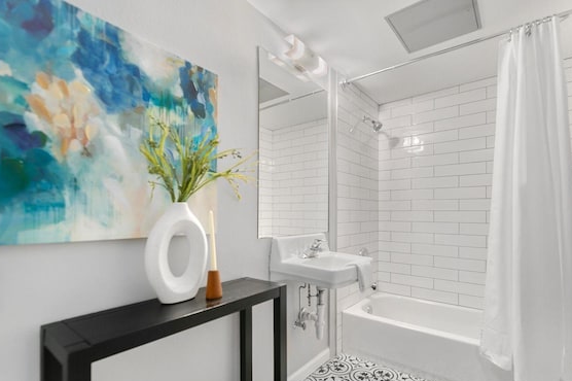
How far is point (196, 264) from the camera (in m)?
1.048
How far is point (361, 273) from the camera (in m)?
1.741
